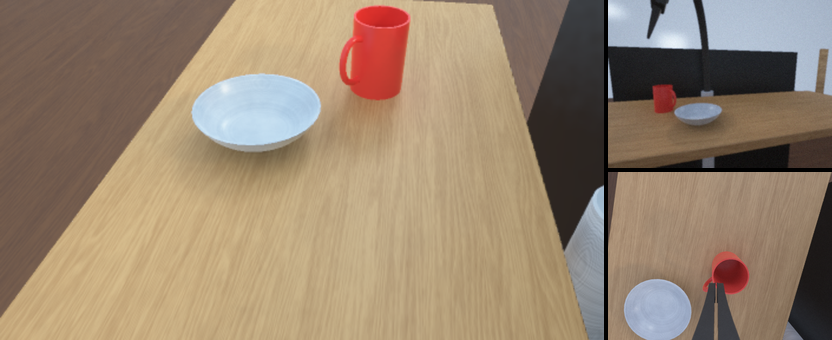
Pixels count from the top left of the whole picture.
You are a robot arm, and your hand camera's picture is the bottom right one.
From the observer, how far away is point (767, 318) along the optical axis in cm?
51.1

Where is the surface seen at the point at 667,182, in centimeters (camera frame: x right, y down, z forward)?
(-13.2, -18.5, 44.4)

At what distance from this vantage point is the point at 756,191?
1.501 feet

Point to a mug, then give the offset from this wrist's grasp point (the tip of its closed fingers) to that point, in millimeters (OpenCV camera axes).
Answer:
[728, 273], offset (28, 18, 309)

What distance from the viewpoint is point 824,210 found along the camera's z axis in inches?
27.40

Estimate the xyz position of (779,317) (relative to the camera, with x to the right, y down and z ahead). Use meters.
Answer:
(0.175, 0.180, 0.513)

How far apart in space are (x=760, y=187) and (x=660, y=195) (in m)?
0.257

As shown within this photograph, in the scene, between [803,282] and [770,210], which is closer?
[770,210]

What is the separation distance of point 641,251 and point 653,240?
1.78 inches

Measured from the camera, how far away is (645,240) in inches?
18.23

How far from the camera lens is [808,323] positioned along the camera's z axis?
2.129 ft

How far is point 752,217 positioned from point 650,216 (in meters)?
0.267

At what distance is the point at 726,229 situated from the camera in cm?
46.8

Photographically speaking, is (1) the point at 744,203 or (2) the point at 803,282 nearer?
(1) the point at 744,203

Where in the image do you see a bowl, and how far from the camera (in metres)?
(657,310), 0.488 metres

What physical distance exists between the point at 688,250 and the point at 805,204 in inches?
13.19

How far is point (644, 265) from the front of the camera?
47.2 cm

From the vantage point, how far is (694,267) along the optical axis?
47.9cm

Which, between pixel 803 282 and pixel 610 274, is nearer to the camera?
pixel 610 274
